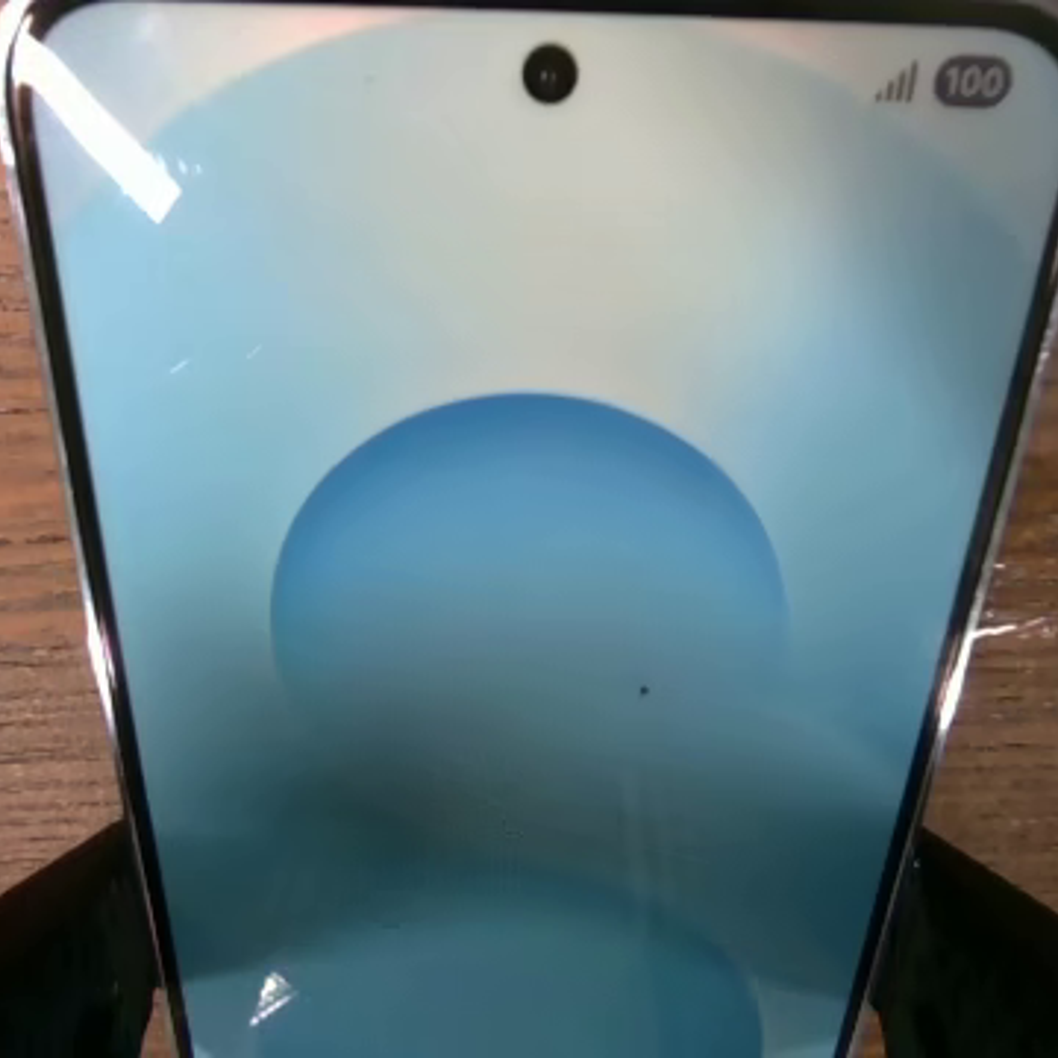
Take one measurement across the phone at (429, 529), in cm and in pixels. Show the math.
Actual size ≈ 7.2 cm
Edges: (77, 529), (994, 529)
Apparent size = 994 - 77 = 917 px
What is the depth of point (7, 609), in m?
0.089
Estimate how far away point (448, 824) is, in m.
0.084
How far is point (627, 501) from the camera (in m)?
0.074
